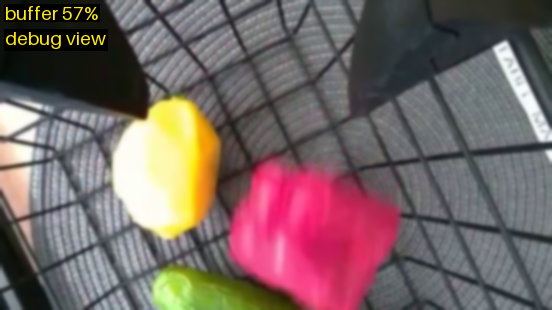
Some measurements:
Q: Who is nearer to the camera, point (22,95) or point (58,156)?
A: Point (22,95).
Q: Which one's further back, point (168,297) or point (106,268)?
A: Point (106,268).
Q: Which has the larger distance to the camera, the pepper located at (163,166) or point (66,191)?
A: Point (66,191).
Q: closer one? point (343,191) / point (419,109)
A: Point (343,191).
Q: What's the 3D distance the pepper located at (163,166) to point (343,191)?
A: Approx. 3.4 in.
